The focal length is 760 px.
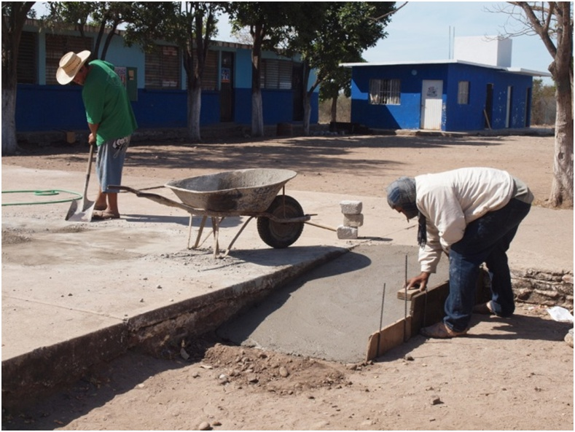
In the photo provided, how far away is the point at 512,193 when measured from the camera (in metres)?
5.33

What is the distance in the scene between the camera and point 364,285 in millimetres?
6398

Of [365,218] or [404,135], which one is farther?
[404,135]

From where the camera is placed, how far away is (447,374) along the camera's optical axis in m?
4.99

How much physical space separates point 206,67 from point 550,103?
2704cm

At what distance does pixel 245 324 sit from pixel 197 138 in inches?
831

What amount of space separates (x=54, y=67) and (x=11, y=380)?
21.1 m

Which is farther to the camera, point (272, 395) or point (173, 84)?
point (173, 84)

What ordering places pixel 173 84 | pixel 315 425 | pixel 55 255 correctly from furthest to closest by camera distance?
pixel 173 84 → pixel 55 255 → pixel 315 425

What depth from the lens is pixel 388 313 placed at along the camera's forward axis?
19.3 feet

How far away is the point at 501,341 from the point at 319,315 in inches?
54.4

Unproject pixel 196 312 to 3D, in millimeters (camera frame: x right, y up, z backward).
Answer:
(-661, -698, -5488)

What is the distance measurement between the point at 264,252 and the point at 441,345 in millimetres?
2164

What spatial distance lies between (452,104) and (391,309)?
30.3m

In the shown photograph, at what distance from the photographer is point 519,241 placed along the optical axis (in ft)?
26.6

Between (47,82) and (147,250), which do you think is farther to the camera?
(47,82)

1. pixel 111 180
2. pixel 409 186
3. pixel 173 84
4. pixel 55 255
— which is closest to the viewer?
pixel 409 186

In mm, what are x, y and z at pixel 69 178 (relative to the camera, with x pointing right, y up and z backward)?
(-3834, 654, -13305)

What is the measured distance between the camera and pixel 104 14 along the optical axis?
20.9 metres

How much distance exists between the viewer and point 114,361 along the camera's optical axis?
15.6 feet

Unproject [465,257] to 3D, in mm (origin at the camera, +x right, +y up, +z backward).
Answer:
(1286, -300, -5469)

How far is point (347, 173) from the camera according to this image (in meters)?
16.4

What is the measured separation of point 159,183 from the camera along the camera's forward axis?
1281cm
